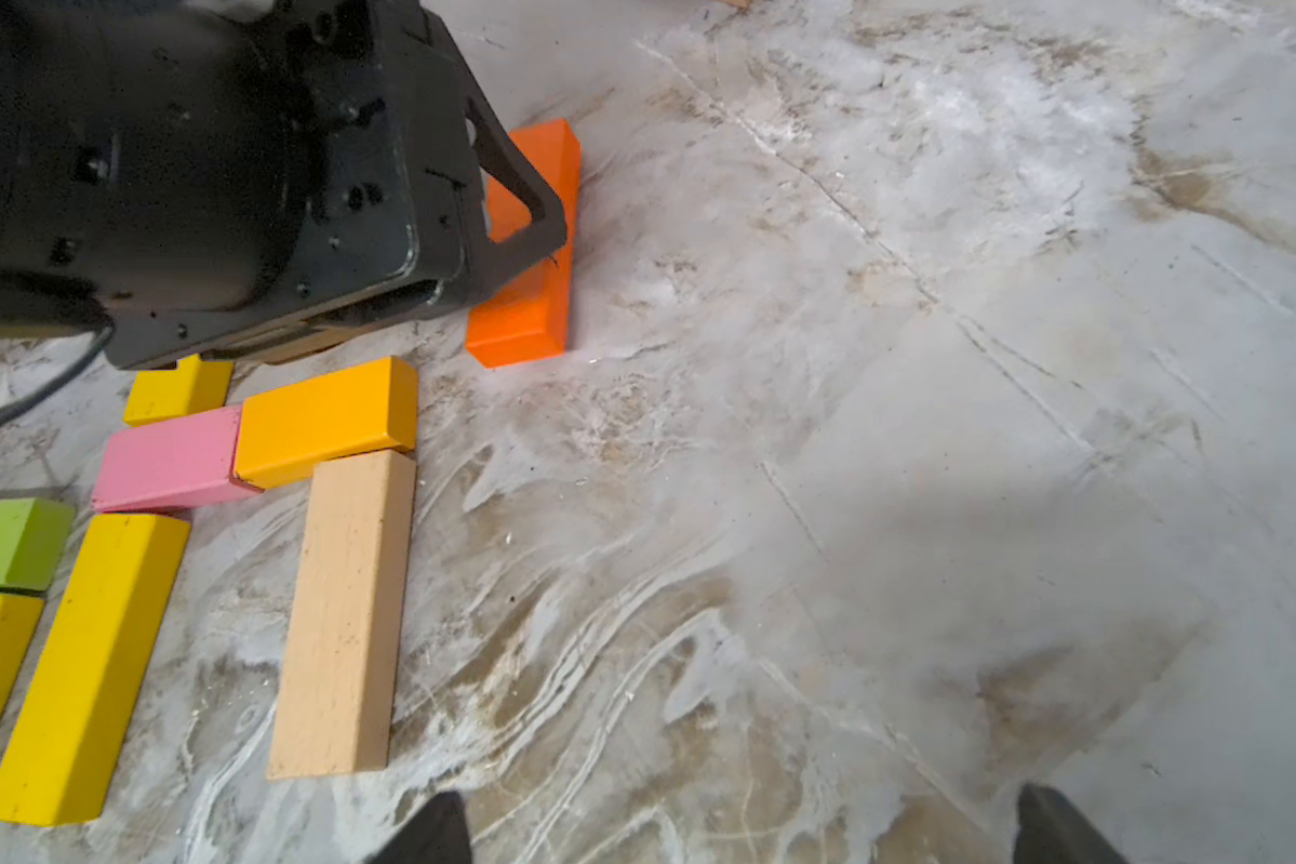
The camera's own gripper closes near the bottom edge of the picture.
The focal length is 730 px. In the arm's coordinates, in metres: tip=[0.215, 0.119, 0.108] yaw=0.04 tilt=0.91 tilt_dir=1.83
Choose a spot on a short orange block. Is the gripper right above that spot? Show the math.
Short orange block: at (519, 326)
Going straight down, the gripper lands at: (856, 798)
Offset right in the image ≈ -0.100 m
Offset up in the image ≈ 0.127 m
Image right, in the arm's axes = (cos(yaw), sin(yaw)) = (cos(0.04), sin(0.04)) = (0.999, 0.040)
Image up, in the arm's axes = (-sin(yaw), cos(yaw)) = (-0.040, 0.999)
Move = offset right · image right + offset up · image up = -0.100 · (0.999, 0.040) + 0.127 · (-0.040, 0.999) = (-0.105, 0.123) m
Goal = tip + move = (0.215, 0.119) + (-0.105, 0.123) = (0.110, 0.242) m
Distance to move = √((-0.105)² + 0.123²) = 0.162 m
Lined up (within 0.02 m)? 0.162 ≥ 0.02, so no
